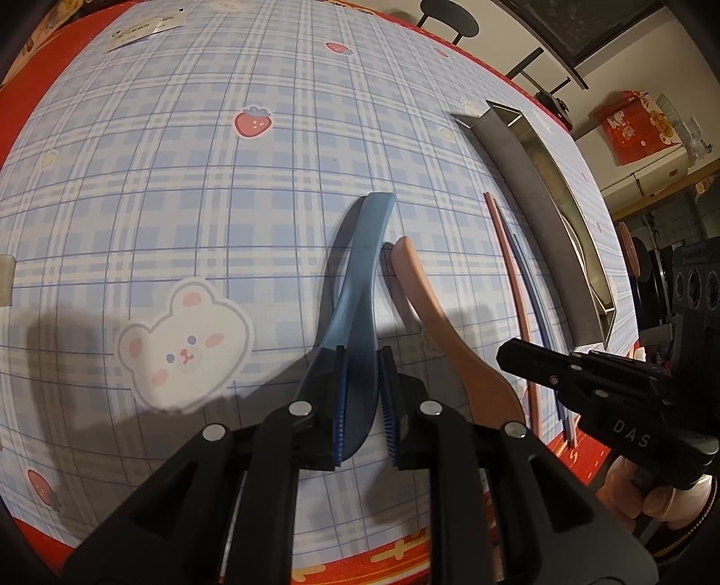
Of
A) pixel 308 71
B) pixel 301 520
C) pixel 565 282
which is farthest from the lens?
pixel 565 282

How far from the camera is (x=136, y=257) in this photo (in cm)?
10.2

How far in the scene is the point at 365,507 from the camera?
0.116 metres

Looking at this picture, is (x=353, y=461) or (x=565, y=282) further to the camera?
(x=565, y=282)

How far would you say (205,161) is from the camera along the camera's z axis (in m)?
0.128

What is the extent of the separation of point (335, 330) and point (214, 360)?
0.191 feet

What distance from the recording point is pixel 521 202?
24.2 centimetres

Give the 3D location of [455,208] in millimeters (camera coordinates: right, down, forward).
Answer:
(73, -62, 198)

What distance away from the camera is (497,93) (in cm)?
34.8

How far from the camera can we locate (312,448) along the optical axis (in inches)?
2.67

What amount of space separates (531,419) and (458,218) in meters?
0.179

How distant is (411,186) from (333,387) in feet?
0.483

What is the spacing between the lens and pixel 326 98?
0.176m

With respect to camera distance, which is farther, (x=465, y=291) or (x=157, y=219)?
(x=465, y=291)

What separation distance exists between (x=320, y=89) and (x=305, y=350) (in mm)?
194

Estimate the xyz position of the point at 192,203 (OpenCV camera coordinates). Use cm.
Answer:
(-8.7, -4.4, 12.1)

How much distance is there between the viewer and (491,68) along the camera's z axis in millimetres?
407

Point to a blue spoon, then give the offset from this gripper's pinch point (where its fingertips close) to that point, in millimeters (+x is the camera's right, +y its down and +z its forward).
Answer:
(360,288), offset (0, -35, 5)
